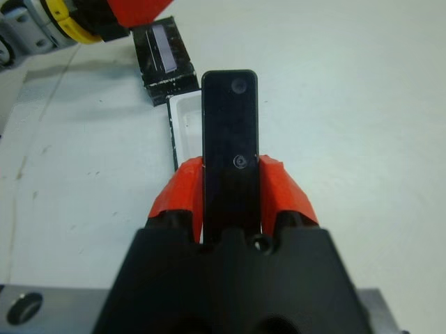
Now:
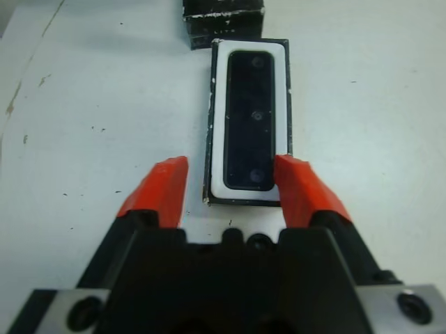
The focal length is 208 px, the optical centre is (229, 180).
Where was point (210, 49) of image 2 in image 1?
[165, 103]
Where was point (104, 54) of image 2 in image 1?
[91, 123]
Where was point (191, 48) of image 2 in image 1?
[154, 105]
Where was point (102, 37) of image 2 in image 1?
[87, 113]
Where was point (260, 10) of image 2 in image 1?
[193, 73]
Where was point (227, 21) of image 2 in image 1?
[174, 84]
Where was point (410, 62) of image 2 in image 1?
[302, 80]
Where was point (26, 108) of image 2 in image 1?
[33, 172]
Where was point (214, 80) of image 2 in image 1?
[171, 119]
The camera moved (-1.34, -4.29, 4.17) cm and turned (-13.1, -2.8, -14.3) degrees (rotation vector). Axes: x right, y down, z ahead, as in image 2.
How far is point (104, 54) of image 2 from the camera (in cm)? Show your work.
Match in image 1: (91, 123)
Lens distortion: small
With the camera's turn undone = (91, 123) rotated by (13.1, 2.8, 14.3) degrees = (116, 35)
Shift in y = 35 − 54 = -19 px
Pixels from centre = 35 − 180 = -145 px
Depth = (focal length × move down − pixels from centre × move ahead) / shift = (208 × (-4.29) − (-145) × 4.17) / (-19) = (-892.32 − (-604.65)) / (-19) = -287.67 / (-19) = 15.1 cm
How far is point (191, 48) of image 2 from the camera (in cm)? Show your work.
Match in image 1: (154, 105)
Lens distortion: small
With the camera's turn undone = (154, 105) rotated by (13.1, 2.8, 14.3) degrees = (186, 30)
Shift in y = 30 − 48 = -18 px
Pixels from centre = 30 − 180 = -150 px
Depth = (focal length × move down − pixels from centre × move ahead) / shift = (208 × (-4.29) − (-150) × 4.17) / (-18) = (-892.32 − (-625.5)) / (-18) = -266.82 / (-18) = 14.8 cm
